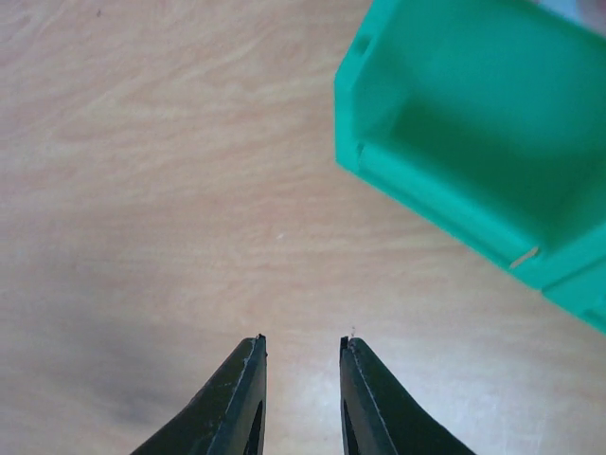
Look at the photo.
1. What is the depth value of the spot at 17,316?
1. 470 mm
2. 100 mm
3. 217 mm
1.
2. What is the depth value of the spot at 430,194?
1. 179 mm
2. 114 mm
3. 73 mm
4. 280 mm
1.
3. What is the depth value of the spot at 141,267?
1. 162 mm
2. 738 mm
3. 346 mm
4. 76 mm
3.
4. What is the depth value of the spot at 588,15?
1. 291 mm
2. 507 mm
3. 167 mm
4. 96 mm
3.
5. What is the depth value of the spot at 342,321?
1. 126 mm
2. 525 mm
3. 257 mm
3.
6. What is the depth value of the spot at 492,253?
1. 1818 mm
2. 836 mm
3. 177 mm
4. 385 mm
3.
